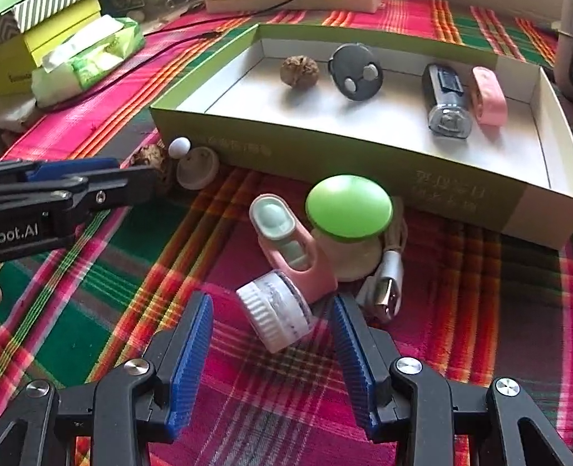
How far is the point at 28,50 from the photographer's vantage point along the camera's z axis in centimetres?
29.8

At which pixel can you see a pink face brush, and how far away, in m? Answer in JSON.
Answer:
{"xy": [298, 251], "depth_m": 0.131}

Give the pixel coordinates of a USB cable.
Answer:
[387, 287]

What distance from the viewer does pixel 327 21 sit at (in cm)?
33.4

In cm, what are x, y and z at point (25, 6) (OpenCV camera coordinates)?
(-30.0, -25.8, 24.2)

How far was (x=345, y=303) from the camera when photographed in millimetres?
109

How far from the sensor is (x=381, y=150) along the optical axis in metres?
0.138

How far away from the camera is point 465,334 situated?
4.71 inches

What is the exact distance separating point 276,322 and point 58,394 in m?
0.070

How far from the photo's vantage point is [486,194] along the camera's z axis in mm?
130

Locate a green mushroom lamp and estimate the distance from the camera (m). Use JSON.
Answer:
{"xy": [348, 206], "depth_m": 0.125}

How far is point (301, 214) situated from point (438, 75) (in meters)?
0.138

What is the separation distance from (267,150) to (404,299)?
9.6 cm

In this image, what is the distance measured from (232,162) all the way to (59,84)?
25.6 centimetres

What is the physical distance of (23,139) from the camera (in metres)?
0.268

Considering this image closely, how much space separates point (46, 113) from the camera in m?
0.293

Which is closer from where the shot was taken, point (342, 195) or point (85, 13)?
point (342, 195)

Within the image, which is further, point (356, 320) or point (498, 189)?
point (498, 189)

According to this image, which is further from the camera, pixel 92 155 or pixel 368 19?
pixel 368 19

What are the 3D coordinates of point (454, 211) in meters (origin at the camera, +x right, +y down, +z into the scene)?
(0.078, -0.009, 0.145)
